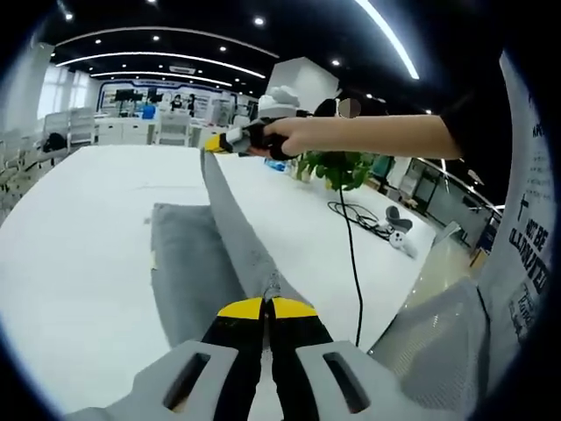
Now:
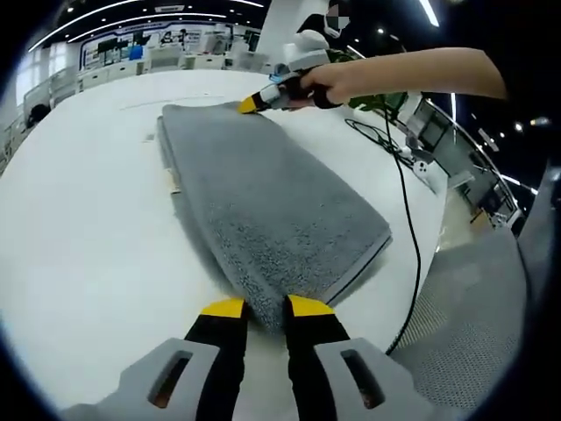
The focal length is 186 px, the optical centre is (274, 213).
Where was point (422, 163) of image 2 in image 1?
[399, 233]
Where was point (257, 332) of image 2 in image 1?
hidden
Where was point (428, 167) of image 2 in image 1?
[405, 236]
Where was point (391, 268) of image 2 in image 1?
[342, 333]
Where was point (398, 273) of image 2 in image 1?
[349, 336]
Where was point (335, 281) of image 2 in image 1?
hidden
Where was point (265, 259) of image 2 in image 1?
hidden
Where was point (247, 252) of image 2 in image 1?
hidden
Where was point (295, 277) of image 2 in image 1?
hidden
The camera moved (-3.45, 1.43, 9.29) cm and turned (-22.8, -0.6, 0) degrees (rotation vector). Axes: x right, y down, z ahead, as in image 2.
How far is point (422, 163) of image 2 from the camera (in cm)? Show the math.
In image 1: (399, 233)
Lens distortion: too large to triangulate
Depth ≈ 46.0 cm
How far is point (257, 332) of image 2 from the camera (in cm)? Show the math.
In image 1: hidden, so can't triangulate
Depth ≈ 11.0 cm
